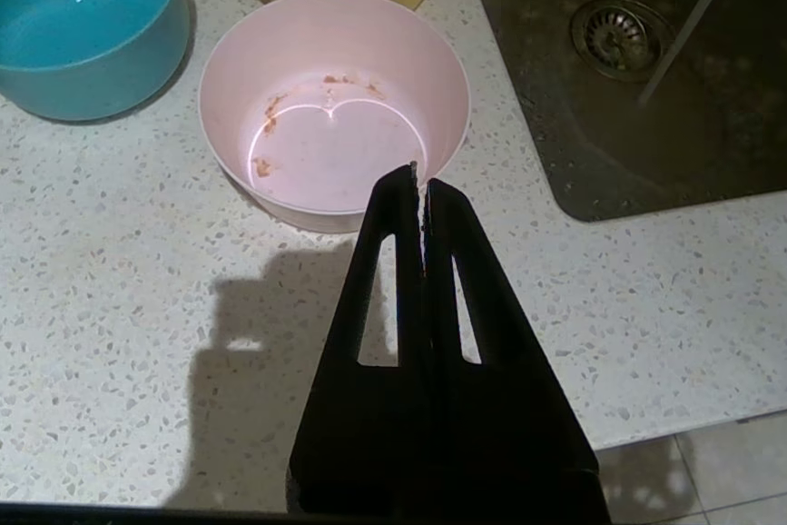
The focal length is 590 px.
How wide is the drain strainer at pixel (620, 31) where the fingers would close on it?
About 105 millimeters across.
